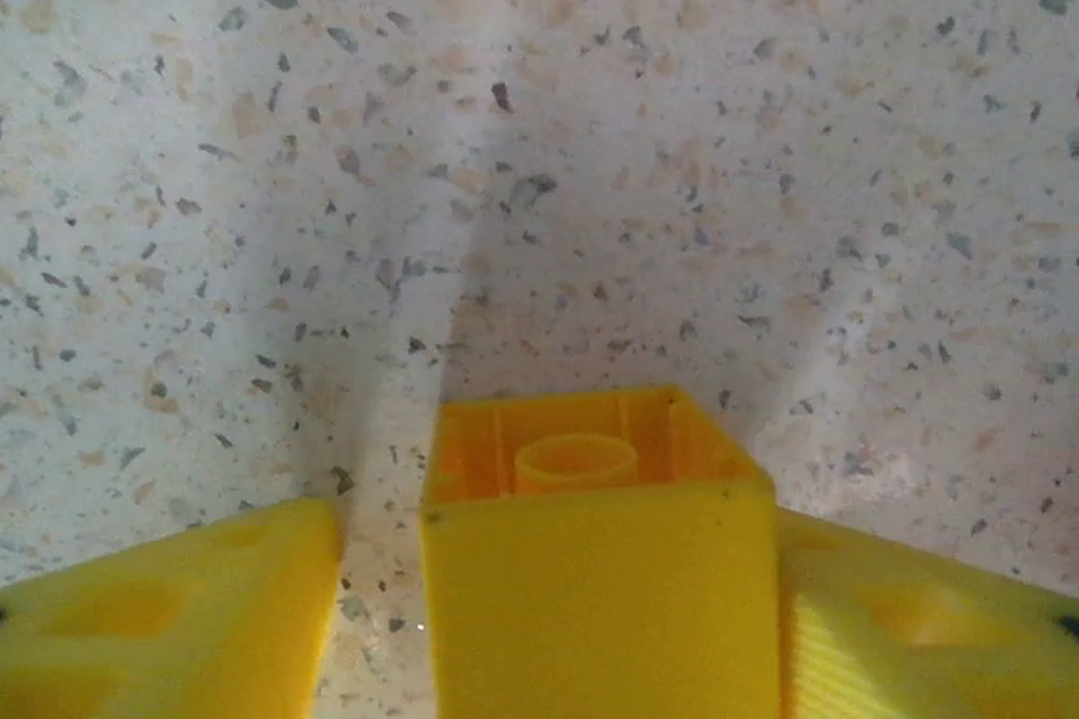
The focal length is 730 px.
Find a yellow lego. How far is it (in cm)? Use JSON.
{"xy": [598, 524], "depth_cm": 6.4}
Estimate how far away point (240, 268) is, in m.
0.089
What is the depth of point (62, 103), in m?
0.086
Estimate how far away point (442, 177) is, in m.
0.089
